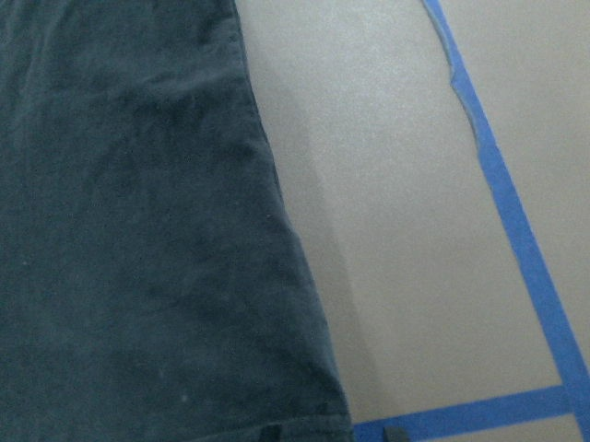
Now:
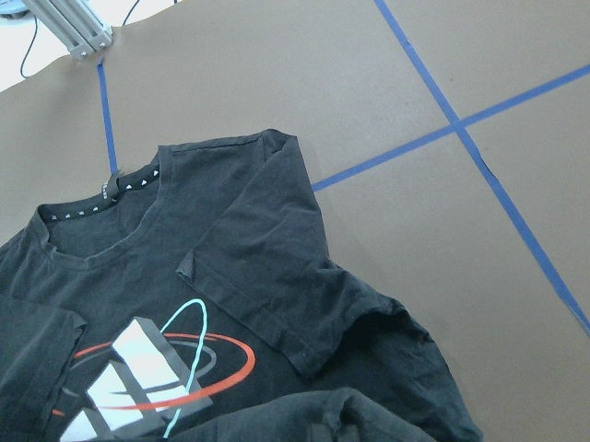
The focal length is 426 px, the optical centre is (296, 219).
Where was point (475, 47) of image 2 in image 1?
out of view
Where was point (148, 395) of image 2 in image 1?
out of view
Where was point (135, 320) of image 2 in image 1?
out of view
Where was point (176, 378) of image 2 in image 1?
out of view
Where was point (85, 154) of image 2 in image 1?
out of view
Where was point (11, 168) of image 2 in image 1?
out of view
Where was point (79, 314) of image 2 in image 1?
out of view
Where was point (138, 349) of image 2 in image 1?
out of view
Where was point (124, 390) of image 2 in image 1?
out of view
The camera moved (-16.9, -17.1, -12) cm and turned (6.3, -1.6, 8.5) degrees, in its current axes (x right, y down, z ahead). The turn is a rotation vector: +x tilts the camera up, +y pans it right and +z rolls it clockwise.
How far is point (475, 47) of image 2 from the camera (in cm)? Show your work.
In image 1: out of view, so can't triangulate
Depth by eye: about 47.8 cm
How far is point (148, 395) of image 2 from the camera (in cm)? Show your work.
In image 1: out of view, so can't triangulate
Depth by eye: about 41.7 cm
